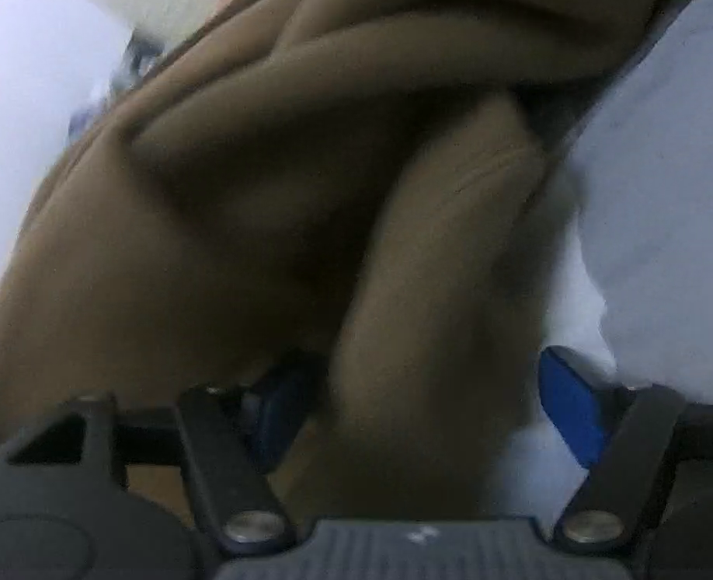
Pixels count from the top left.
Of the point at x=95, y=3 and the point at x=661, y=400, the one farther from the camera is the point at x=95, y=3.
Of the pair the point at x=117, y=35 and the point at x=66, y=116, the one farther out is the point at x=66, y=116.
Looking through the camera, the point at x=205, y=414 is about nine centimetres away.
